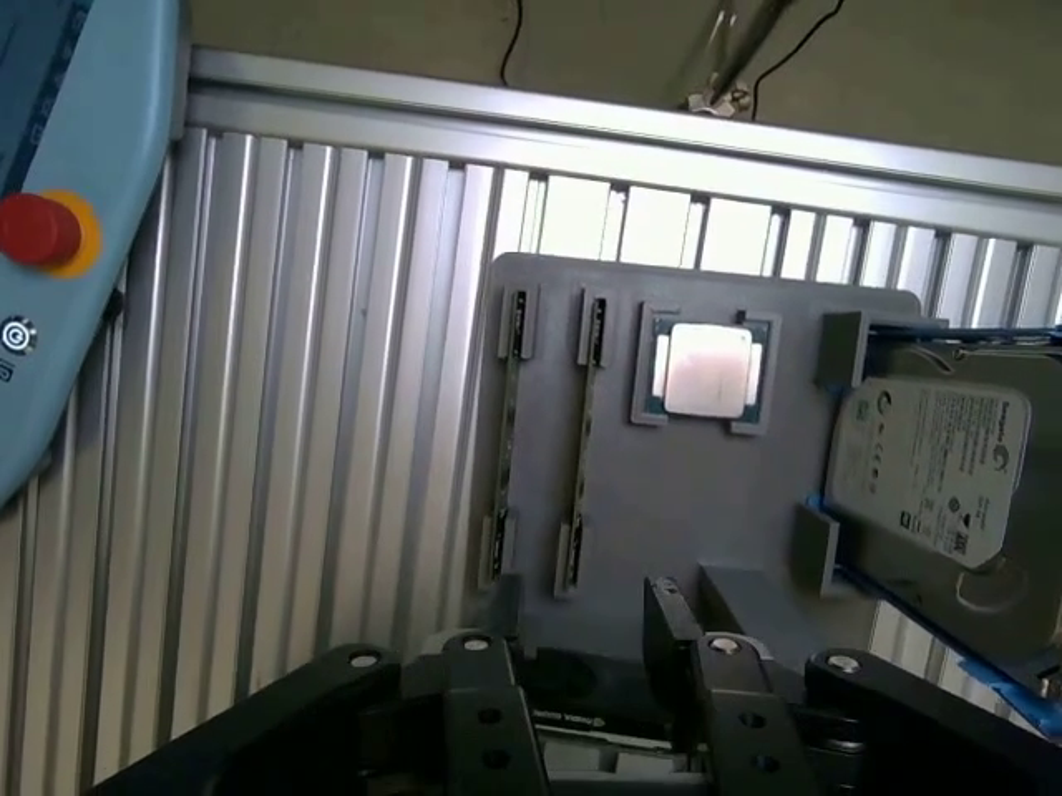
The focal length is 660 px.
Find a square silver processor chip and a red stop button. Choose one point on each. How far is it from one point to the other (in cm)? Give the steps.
Square silver processor chip: pixel (709, 357), depth: about 30.0 cm
Red stop button: pixel (38, 228), depth: about 26.1 cm
Gap across the image: about 28.5 cm
Depth gap = 30.0 - 26.1 = 3.9 cm
Distance = sqrt(gap across the image^2 + depth gap^2) = sqrt(28.5^2 + 3.9^2) = 28.8 cm
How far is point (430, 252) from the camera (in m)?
0.322
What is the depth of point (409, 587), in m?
0.338
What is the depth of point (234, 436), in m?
0.332
